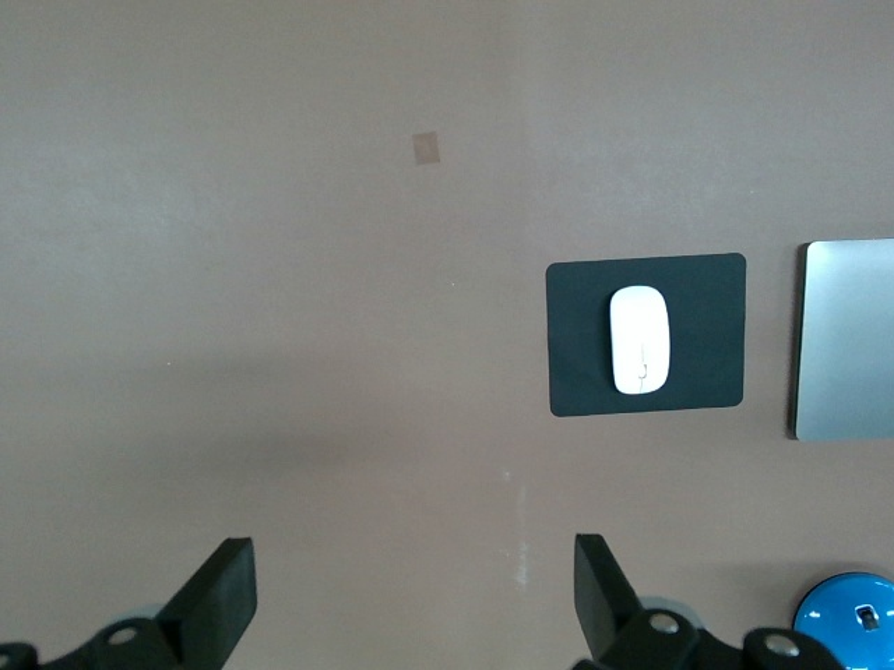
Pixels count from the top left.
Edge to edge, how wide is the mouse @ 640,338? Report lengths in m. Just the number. 0.060
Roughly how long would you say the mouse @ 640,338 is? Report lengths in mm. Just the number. 109
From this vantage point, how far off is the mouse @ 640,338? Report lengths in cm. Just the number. 54.7
